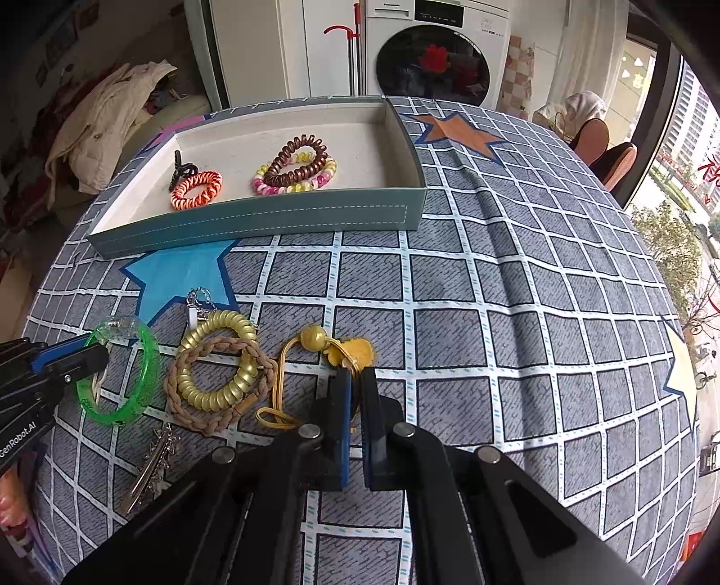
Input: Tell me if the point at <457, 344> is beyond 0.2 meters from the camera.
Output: No.
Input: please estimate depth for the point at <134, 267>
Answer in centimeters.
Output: ~18 centimeters.
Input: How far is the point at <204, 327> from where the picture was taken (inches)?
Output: ~6 inches.
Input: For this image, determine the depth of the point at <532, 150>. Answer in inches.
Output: ~11 inches.
